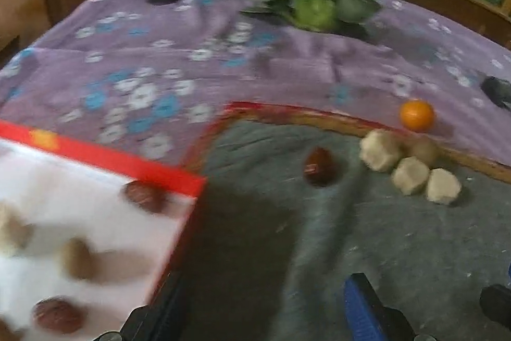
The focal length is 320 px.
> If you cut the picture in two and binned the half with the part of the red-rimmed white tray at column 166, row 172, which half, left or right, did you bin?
Left
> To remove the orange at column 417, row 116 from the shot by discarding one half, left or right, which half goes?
Right
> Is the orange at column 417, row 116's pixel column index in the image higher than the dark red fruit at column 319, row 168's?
Yes
